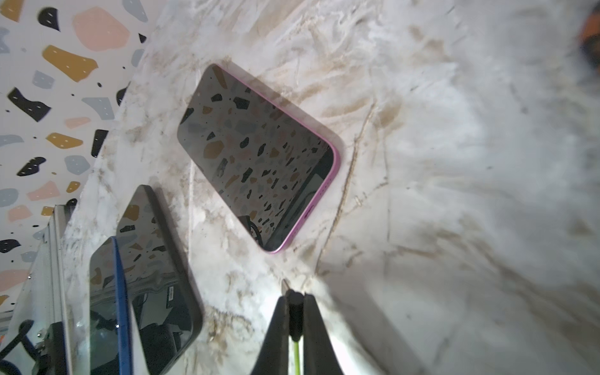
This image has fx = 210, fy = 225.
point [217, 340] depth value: 14.4 centimetres
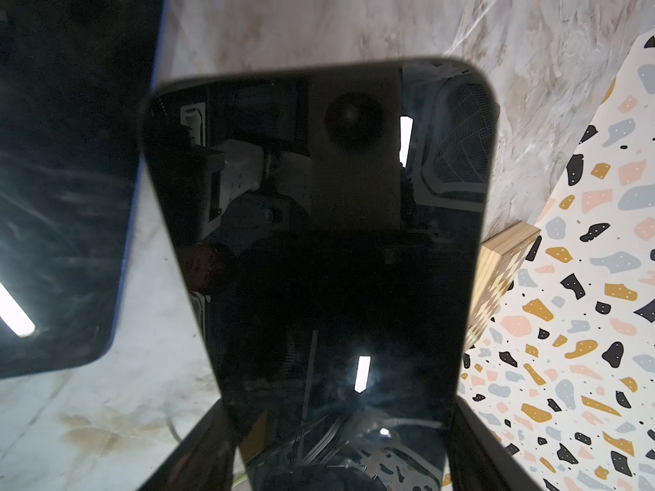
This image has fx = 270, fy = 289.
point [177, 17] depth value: 9.1 centimetres
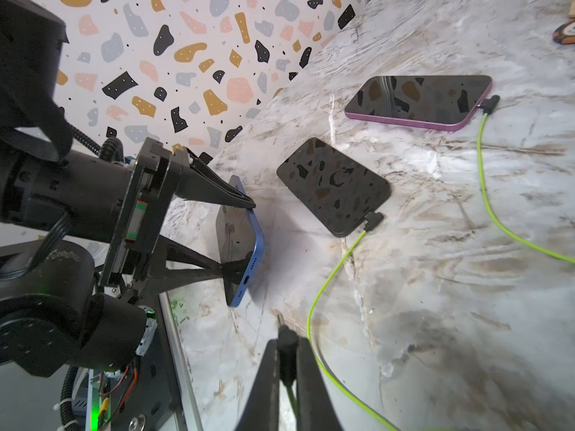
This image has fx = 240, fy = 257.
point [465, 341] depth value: 14.6 centimetres
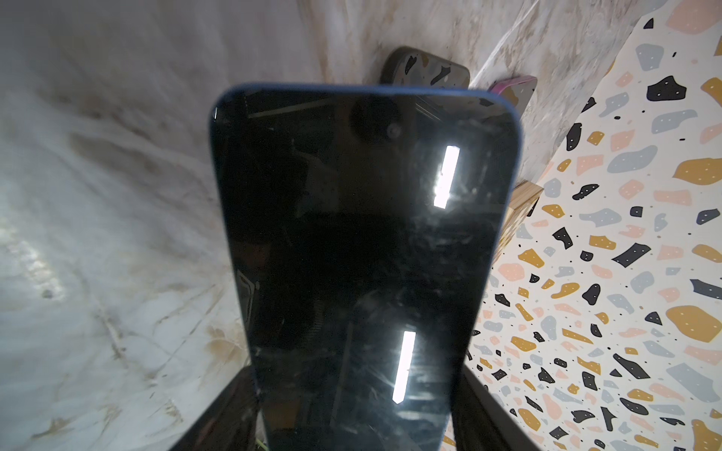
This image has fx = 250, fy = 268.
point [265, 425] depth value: 9.0 centimetres
